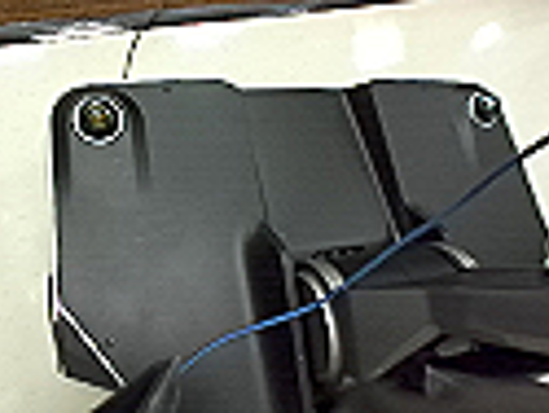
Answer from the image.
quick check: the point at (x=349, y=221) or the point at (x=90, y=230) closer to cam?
point at (x=90, y=230)
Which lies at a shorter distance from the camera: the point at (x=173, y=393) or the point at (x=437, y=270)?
point at (x=173, y=393)
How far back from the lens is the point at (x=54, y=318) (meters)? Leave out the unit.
0.365
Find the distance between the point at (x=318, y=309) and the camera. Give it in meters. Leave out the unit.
0.378
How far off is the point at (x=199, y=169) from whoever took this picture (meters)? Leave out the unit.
0.448
